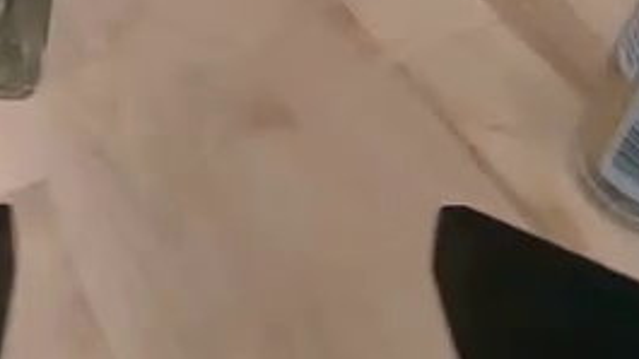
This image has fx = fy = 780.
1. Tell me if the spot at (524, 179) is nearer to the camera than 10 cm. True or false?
False.
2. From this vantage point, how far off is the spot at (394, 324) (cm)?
25.7 cm.
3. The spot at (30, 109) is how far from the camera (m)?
0.297 m.
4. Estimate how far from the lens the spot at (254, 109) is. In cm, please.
29.9 cm.
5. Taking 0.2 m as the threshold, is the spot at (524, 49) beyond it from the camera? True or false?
True.
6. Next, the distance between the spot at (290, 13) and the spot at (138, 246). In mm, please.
119 mm.
